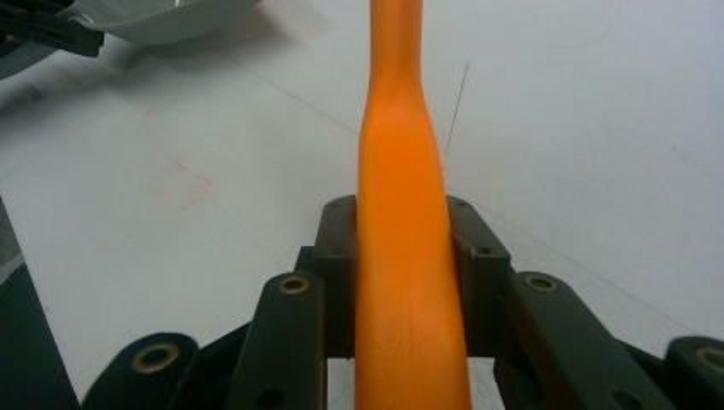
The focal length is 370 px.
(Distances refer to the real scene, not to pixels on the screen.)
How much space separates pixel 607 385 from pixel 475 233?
0.136 feet

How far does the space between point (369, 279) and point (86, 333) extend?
0.624 ft

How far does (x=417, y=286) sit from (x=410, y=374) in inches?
0.70

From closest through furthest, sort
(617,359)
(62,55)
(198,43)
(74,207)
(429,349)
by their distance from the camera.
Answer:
(617,359) → (429,349) → (74,207) → (198,43) → (62,55)

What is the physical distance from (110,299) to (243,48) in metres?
0.227

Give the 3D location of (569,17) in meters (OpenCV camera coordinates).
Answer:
(0.149, -0.133, 0.263)

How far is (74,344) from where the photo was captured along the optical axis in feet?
0.623

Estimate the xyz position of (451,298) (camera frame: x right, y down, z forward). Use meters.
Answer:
(0.019, 0.020, 0.078)

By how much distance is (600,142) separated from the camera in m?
0.199

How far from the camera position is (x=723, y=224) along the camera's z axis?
6.44 inches

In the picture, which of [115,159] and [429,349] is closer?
[429,349]

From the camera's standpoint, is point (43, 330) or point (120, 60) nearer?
point (43, 330)

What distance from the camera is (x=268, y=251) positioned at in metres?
0.200

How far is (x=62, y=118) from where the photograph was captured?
12.29 inches

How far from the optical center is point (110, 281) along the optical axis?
20.9cm

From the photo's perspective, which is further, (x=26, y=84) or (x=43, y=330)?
(x=26, y=84)

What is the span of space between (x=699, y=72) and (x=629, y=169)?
8.8cm

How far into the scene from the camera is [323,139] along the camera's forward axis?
241mm

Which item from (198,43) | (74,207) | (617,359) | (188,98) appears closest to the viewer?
(617,359)

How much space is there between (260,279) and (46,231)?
16.3 centimetres

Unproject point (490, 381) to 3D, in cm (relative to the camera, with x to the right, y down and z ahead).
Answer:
(5.1, 6.9, 14.4)

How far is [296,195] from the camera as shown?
0.218 meters

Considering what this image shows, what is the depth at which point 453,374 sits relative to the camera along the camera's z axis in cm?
7.0
